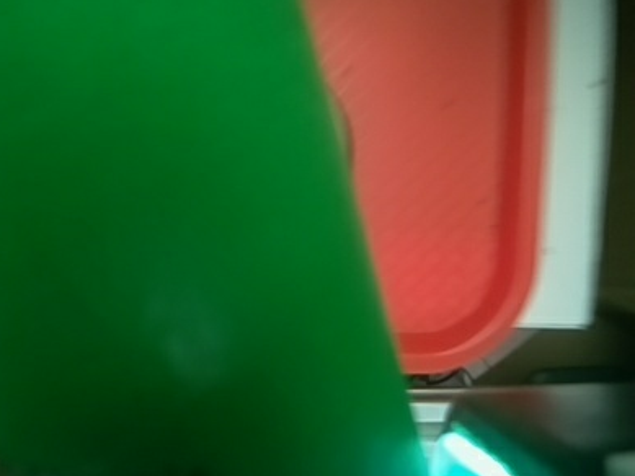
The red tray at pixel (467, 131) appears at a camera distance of 27.3 cm.
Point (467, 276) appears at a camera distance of 27.3 cm.
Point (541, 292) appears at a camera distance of 27.9 cm.
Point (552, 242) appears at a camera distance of 28.0 cm.
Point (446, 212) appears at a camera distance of 27.2 cm.
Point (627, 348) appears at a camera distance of 28.2 cm.
